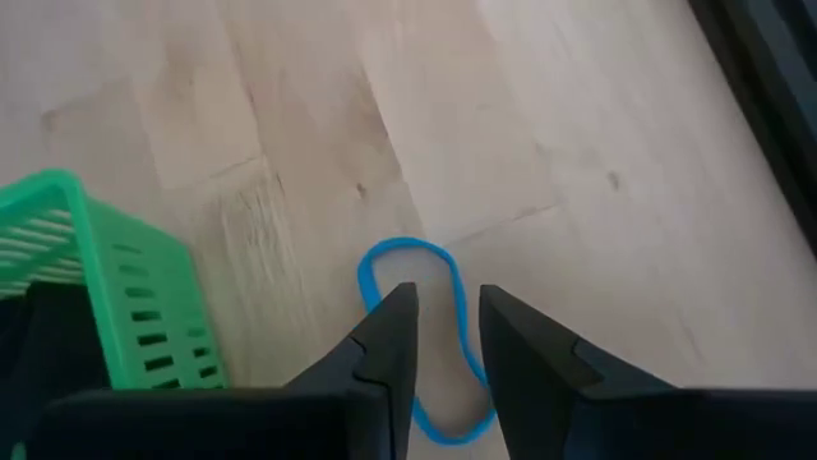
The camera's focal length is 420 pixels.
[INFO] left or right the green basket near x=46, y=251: left
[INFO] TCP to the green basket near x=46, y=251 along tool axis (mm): 21
